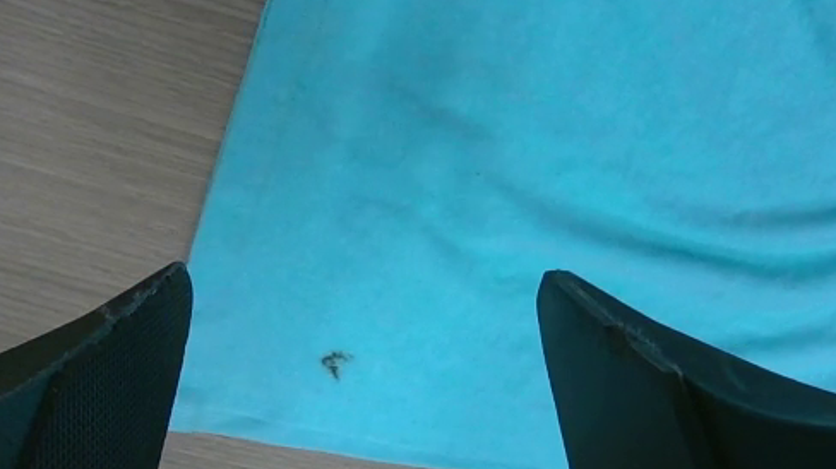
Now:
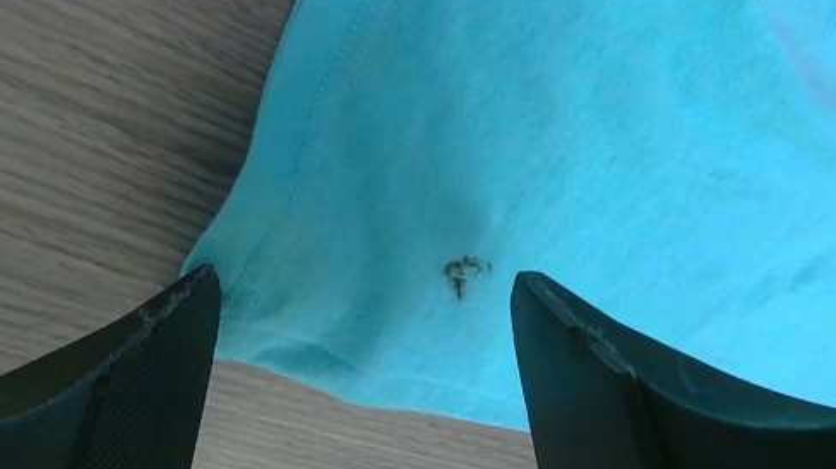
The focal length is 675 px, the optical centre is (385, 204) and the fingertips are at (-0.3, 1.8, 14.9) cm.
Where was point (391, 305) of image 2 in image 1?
[284, 381]
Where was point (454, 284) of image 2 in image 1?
[331, 370]
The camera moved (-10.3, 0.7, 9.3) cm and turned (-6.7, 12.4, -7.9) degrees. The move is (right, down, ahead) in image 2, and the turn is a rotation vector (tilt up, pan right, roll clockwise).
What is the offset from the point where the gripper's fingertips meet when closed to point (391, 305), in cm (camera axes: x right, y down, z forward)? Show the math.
In image 1: (284, 381)
Lens distortion: small
Corrected for the turn = (284, 381) rotated by (6.7, -12.4, 7.9) degrees = (112, 281)
Disparity in x = 112 - 391 = -279 px
Pixels from centre = 112 - 385 = -273 px
Depth = (focal length * move right - pixels from centre * move ahead) / disparity = (675 * (-10.3) - (-273) * 9.3) / (-279) = (-6952.5 - (-2538.9)) / (-279) = -4413.6 / (-279) = 15.8 cm
Right of the camera = (x - centre x) * depth / focal length = (391 - 385) * 15.8 / 675 = 0.1 cm
Down from the camera = (y - centre y) * depth / focal length = (305 - 204) * 15.8 / 675 = 2.4 cm
Offset = (right, down, depth) - fingertips = (0.1, 2.4, 15.8) - (-0.3, 1.8, 14.9) = (0.4, 0.6, 0.9) cm
Between the fingers? maybe
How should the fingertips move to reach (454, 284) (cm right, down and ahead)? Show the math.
In image 1: (331, 370)
Lens distortion: small
Corrected for the turn = (331, 370) rotated by (6.7, -12.4, 7.9) degrees = (164, 274)
Disparity in x = 164 - 454 = -290 px
Pixels from centre = 164 - 385 = -221 px
Depth = (focal length * move right - pixels from centre * move ahead) / disparity = (675 * (-10.3) - (-221) * 9.3) / (-290) = (-6952.5 - (-2055.3)) / (-290) = -4897.2 / (-290) = 16.9 cm
Right of the camera = (x - centre x) * depth / focal length = (454 - 385) * 16.9 / 675 = 1.7 cm
Down from the camera = (y - centre y) * depth / focal length = (284 - 204) * 16.9 / 675 = 2.0 cm
Offset = (right, down, depth) - fingertips = (1.7, 2.0, 16.9) - (-0.3, 1.8, 14.9) = (2.0, 0.2, 2.0) cm
Between the fingers? maybe
